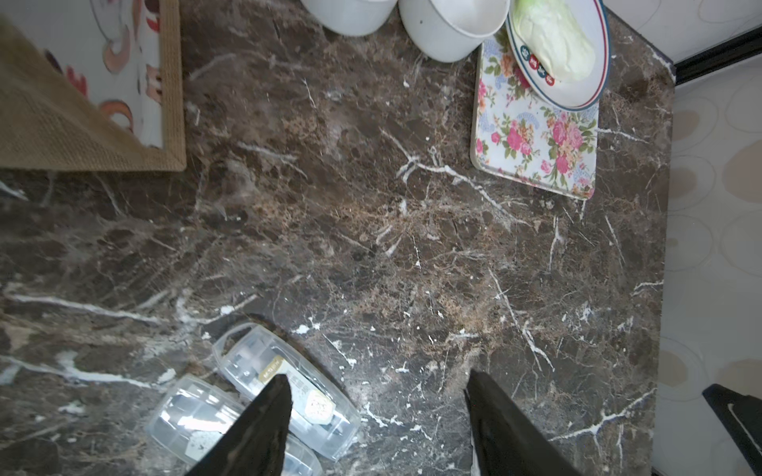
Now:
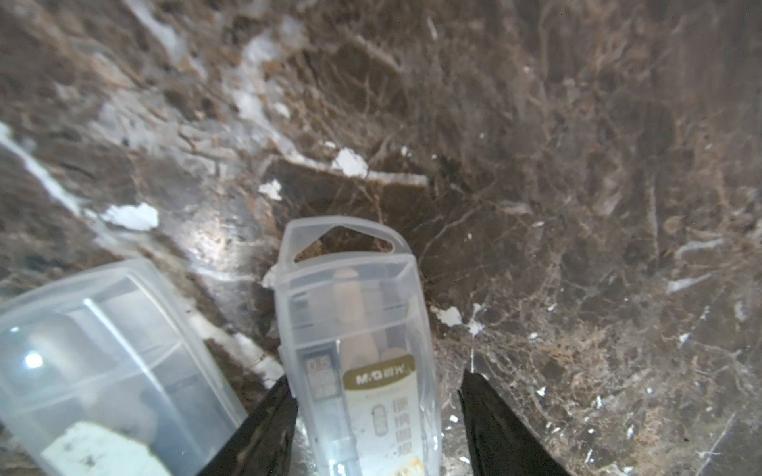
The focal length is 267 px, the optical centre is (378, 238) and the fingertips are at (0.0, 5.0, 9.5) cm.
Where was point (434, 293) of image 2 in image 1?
[289, 326]
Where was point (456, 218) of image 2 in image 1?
[276, 297]
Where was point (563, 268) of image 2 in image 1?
[333, 281]
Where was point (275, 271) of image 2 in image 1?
[217, 361]
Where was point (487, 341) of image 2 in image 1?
[327, 327]
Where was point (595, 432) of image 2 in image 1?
[421, 327]
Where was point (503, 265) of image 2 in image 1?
[307, 298]
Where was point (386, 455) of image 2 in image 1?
[299, 396]
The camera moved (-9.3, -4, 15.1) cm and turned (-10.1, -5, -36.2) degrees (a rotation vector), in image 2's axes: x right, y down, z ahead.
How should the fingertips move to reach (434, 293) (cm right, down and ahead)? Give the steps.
Match in image 1: (289, 326)
Lens distortion: small
With the camera's turn undone = (289, 326) rotated by (10.1, 5, 36.2) degrees = (296, 219)
Shift in x = 296 - 434 = -138 px
Pixels from centre = 296 - 378 = -82 px
Depth = (focal length * move right - pixels from centre * move ahead) / shift = (267 * (-9.3) - (-82) * 15.1) / (-138) = (-2483.1 - (-1238.2)) / (-138) = -1244.9 / (-138) = 9.0 cm
Right of the camera: about 1.9 cm
Down from the camera: about 1.7 cm
Offset = (right, down, depth) - fingertips = (1.9, 1.7, 9.0) - (0.0, 5.0, 9.5) = (1.9, -3.3, -0.5) cm
Between the fingers? no
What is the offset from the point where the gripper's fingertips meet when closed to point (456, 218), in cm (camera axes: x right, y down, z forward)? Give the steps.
Match in image 1: (276, 297)
Lens distortion: small
With the camera's turn undone = (276, 297) rotated by (10.1, 5, 36.2) degrees = (300, 189)
Shift in x = 300 - 456 = -156 px
Pixels from centre = 300 - 378 = -78 px
Depth = (focal length * move right - pixels from centre * move ahead) / shift = (267 * (-9.3) - (-78) * 15.1) / (-156) = (-2483.1 - (-1177.8)) / (-156) = -1305.3 / (-156) = 8.4 cm
Right of the camera = (x - centre x) * depth / focal length = (456 - 378) * 8.4 / 267 = 2.5 cm
Down from the camera = (y - centre y) * depth / focal length = (218 - 238) * 8.4 / 267 = -0.6 cm
Offset = (right, down, depth) - fingertips = (2.5, -0.6, 8.4) - (0.0, 5.0, 9.5) = (2.5, -5.6, -1.1) cm
Between the fingers? no
